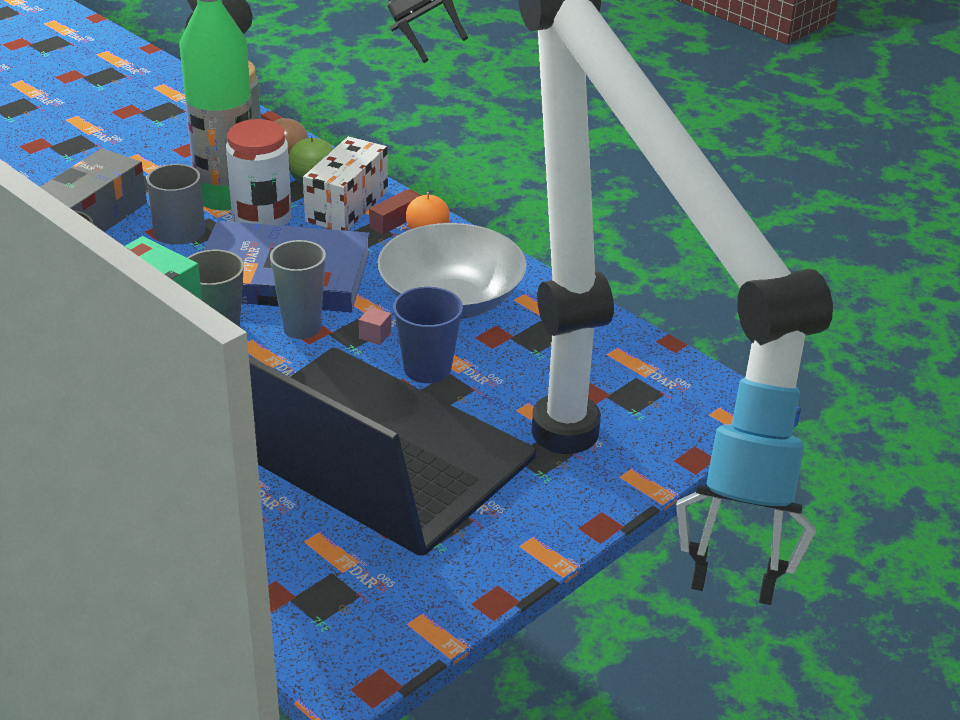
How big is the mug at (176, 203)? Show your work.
Actual span ≈ 11.0 cm
Endpoints: (172, 164), (180, 243)
Span in the image = sqrt((180 - 172)^2 + (243 - 164)^2) = 79 px
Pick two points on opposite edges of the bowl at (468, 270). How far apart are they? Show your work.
Actual span ≈ 17.7 cm
Endpoints: (387, 243), (516, 287)
Span in the image = sqrt((516 - 387)^2 + (287 - 243)^2) = 136 px
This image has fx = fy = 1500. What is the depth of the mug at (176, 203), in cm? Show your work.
Depth = focal length * actual span / span in the image = 1500 * 11.0 / 79 = 208.9 cm
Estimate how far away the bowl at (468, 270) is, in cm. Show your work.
Depth = focal length * actual span / span in the image = 1500 * 17.7 / 136 = 195.2 cm
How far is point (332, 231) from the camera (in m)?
1.991
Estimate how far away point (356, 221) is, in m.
2.068
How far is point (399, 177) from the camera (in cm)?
361.5
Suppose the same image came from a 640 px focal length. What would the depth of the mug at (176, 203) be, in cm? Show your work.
Depth = focal length * actual span / span in the image = 640 * 11.0 / 79 = 89.1 cm
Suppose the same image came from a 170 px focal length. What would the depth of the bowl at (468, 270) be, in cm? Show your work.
Depth = focal length * actual span / span in the image = 170 * 17.7 / 136 = 22.1 cm
